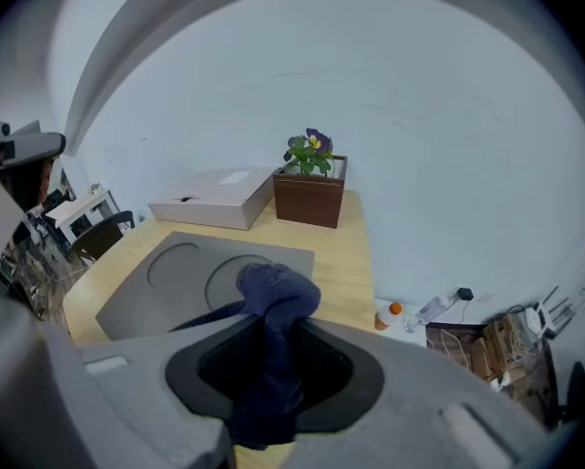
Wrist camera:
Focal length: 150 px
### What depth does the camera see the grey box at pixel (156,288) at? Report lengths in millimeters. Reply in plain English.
140 millimeters.

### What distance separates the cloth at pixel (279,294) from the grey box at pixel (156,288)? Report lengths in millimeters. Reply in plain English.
Straight line: 160 millimeters.

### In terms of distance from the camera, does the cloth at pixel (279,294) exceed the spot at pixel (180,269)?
no

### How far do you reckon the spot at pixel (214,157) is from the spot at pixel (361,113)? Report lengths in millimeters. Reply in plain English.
Roughly 471 millimeters in a straight line.

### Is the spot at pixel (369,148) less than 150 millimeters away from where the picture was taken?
no

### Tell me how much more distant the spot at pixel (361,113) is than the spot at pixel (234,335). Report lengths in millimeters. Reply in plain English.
Roughly 243 millimeters.

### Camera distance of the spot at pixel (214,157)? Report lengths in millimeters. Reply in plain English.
It's about 479 millimeters away.

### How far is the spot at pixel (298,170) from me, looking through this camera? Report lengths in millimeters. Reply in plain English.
Maybe 281 millimeters.

